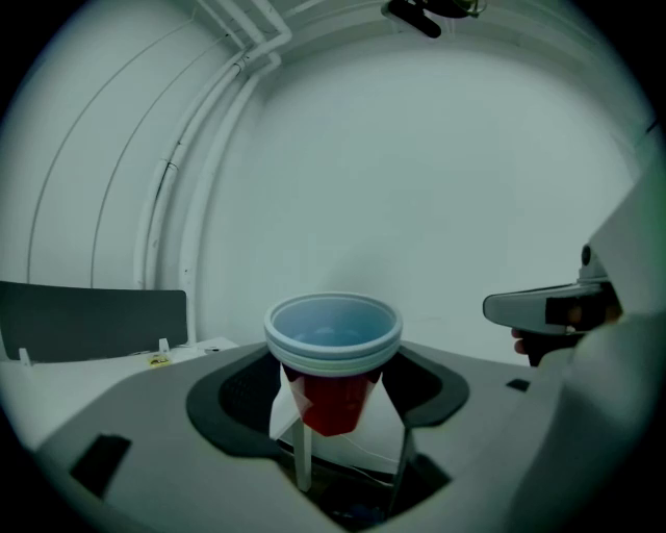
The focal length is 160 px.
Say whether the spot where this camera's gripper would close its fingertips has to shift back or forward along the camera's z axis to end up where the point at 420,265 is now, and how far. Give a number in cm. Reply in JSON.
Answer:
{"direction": "forward", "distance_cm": 36.7}

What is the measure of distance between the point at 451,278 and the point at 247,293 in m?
0.897

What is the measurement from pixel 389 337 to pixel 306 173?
30.98 inches

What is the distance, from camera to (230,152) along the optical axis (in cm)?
76.5

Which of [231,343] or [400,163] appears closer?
[400,163]

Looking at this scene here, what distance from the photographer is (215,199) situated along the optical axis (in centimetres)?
73.7

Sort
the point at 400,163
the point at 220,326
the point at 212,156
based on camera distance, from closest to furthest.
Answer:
1. the point at 400,163
2. the point at 212,156
3. the point at 220,326

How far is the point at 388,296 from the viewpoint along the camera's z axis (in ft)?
1.670

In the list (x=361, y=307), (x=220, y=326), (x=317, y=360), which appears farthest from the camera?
(x=220, y=326)

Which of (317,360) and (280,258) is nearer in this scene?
(317,360)

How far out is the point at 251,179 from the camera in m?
0.827

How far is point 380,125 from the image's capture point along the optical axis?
1.840 ft

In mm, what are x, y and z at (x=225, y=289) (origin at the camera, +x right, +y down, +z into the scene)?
(-645, 138, 819)

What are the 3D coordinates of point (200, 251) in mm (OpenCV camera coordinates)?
(-709, -82, 683)

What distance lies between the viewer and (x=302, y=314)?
0.360 ft

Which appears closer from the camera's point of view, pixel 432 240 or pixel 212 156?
pixel 432 240

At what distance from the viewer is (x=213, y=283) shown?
0.754 meters

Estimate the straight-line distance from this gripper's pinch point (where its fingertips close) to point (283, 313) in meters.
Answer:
0.048

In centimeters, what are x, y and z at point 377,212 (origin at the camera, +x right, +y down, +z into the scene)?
(15.9, -19.7, 54.3)

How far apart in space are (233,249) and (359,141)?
875 millimetres

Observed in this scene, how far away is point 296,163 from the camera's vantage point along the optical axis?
0.707 meters

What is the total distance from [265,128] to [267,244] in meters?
0.909

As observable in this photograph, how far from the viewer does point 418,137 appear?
49.6 cm

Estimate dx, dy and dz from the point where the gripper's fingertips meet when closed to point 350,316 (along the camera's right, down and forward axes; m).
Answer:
(0.004, -0.016, 0.002)

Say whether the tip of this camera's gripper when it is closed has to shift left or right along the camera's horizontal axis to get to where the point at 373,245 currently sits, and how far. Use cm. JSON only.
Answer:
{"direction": "right", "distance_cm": 13.1}

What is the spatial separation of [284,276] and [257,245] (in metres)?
0.242

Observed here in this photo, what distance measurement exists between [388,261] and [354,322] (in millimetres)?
445
